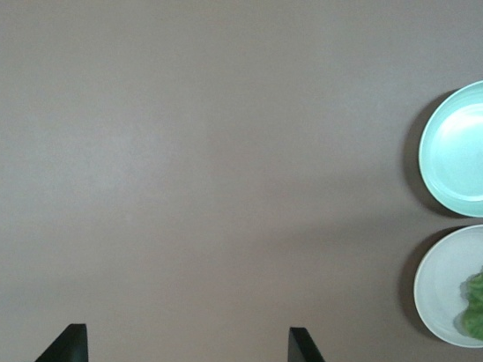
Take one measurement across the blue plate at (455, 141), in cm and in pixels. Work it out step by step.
Physical span ≈ 17.2 cm
Edge pixels: (453, 92), (453, 210)
Span in pixels = 210 - 92 = 118 px
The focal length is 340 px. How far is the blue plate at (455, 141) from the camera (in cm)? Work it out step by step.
Depth = focal length × physical span / span in pixels = 340 × 17.2 / 118 = 49.6 cm
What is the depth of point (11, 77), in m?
0.53
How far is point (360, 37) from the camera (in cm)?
50.2
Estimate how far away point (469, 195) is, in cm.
51.9
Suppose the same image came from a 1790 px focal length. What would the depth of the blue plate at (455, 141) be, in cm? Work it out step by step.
Depth = focal length × physical span / span in pixels = 1790 × 17.2 / 118 = 260.9 cm
